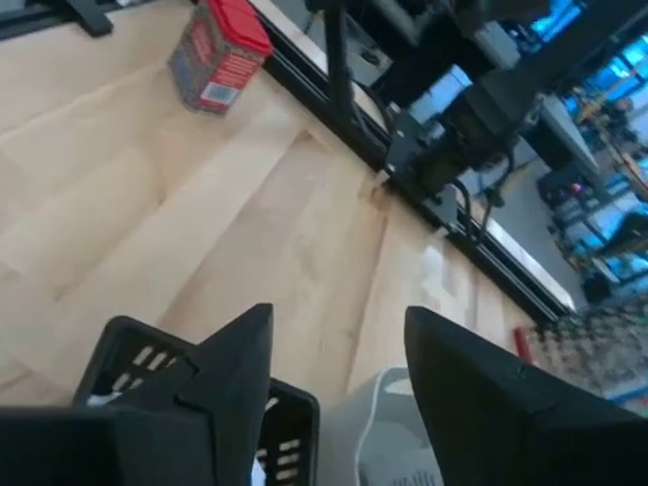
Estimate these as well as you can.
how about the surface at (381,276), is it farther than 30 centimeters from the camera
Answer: Yes.
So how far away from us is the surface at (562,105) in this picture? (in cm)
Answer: About 101.1 centimeters.
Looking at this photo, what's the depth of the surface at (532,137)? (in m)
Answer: About 0.864 meters.
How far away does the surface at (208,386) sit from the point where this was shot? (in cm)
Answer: About 6.4 centimeters.
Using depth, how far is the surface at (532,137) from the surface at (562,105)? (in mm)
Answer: About 226 millimeters.
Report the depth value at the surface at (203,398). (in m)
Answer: About 0.061 meters.
